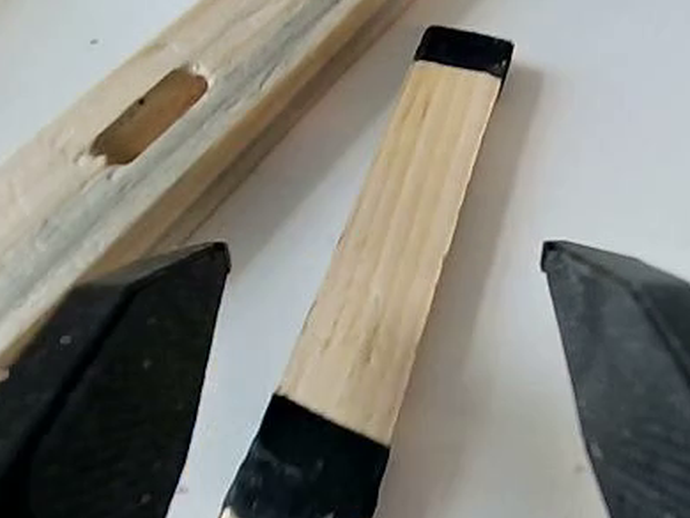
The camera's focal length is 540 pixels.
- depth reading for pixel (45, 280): 11.9 centimetres.
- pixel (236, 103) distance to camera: 13.3 centimetres.
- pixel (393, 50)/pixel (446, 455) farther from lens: Pixel (393, 50).
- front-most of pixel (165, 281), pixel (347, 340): Pixel (165, 281).
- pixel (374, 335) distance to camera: 11.9 centimetres.
